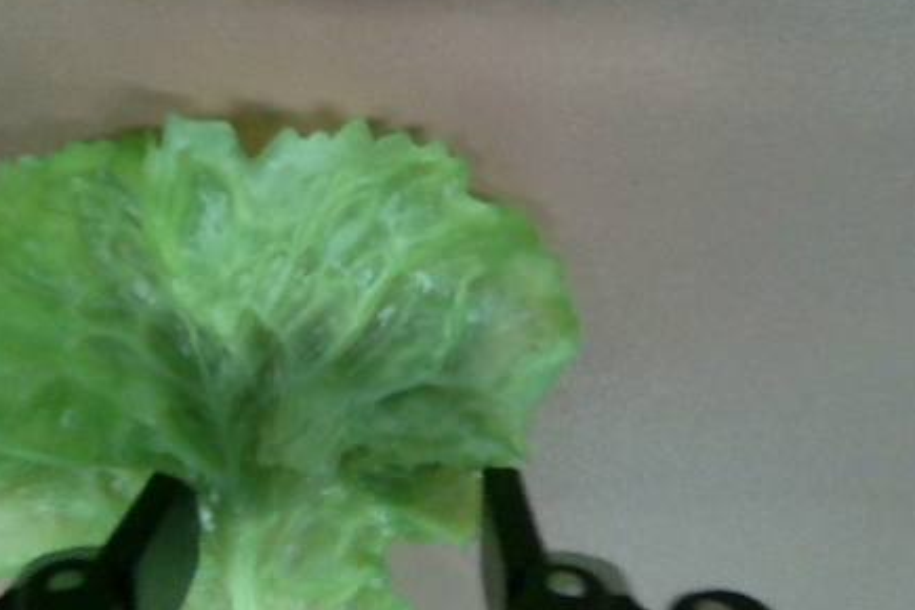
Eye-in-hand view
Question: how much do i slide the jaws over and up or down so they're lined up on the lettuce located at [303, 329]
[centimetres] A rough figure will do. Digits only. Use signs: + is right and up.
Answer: +0, +5

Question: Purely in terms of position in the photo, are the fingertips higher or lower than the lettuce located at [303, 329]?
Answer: lower

